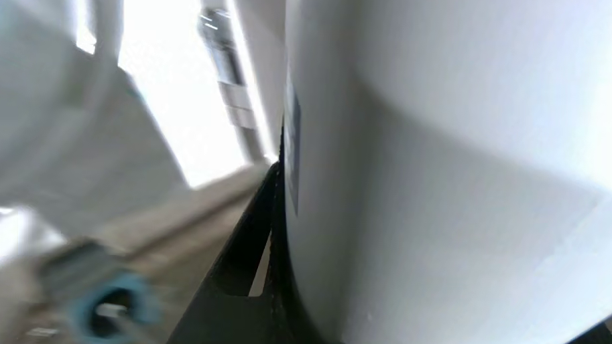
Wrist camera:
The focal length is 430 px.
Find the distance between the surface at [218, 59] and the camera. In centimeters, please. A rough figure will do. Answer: Around 36 cm.
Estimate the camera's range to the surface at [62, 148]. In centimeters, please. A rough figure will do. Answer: The depth is 37 cm.
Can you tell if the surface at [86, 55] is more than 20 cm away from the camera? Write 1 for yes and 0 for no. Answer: 1
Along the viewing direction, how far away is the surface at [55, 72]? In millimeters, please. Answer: The surface at [55, 72] sits about 363 mm away.
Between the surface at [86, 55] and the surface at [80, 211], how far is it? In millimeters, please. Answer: Straight line: 130 mm.
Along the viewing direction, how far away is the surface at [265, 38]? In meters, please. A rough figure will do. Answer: That's 0.32 m.
